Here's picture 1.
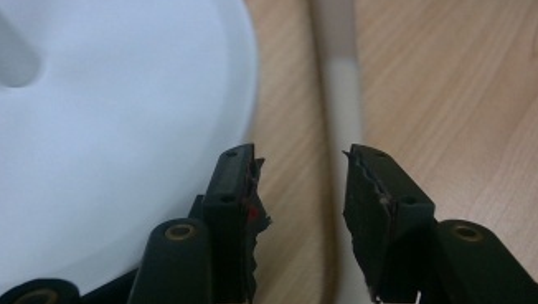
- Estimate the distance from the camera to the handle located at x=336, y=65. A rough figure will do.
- 6 inches
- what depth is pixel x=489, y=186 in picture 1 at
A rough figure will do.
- 6 inches
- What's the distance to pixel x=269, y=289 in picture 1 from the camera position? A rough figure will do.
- 5 inches
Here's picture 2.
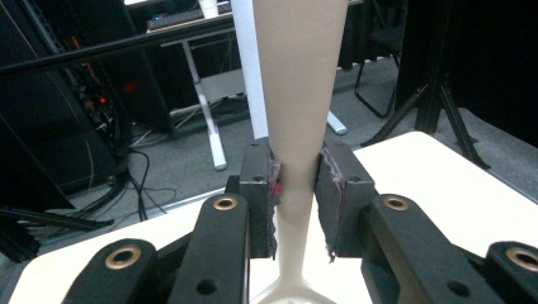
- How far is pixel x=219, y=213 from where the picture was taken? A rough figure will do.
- 3 inches
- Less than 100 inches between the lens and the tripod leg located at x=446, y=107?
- yes
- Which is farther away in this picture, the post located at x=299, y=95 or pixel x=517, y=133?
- pixel x=517, y=133
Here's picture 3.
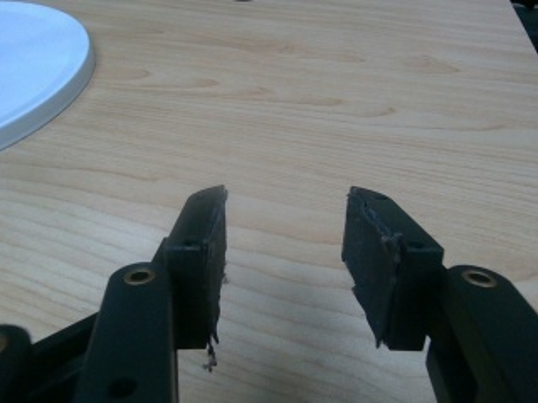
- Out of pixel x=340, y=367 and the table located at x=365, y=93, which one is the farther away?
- the table located at x=365, y=93
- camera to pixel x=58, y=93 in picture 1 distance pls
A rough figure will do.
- 6 inches
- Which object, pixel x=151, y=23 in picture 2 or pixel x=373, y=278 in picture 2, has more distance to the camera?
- pixel x=151, y=23 in picture 2
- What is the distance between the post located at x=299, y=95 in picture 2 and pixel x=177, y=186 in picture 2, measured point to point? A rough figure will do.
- 61 inches
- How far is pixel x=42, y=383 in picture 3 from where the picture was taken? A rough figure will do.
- 2 inches
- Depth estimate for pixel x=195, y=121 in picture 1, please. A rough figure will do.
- 6 inches
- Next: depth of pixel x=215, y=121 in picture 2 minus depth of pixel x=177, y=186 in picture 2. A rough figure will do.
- 21 inches
